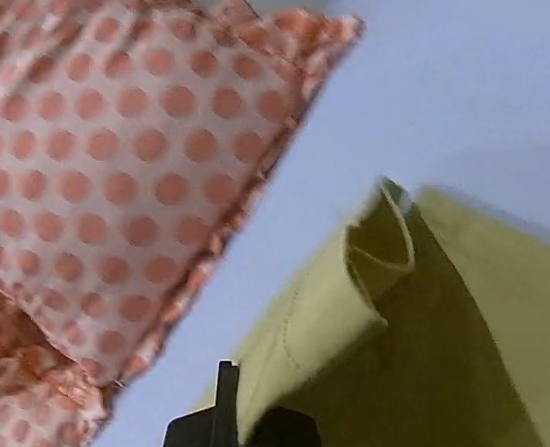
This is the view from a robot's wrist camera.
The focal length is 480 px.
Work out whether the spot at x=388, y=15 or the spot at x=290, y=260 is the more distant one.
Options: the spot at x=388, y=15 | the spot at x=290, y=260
the spot at x=388, y=15
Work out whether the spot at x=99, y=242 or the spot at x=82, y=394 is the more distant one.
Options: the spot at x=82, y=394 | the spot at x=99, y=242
the spot at x=82, y=394
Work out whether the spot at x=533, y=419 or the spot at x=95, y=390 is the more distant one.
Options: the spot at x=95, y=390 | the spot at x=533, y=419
the spot at x=95, y=390
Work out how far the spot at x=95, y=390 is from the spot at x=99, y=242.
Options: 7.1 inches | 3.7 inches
7.1 inches
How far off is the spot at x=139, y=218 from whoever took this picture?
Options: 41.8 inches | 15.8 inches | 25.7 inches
15.8 inches
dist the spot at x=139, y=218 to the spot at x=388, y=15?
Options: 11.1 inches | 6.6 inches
11.1 inches
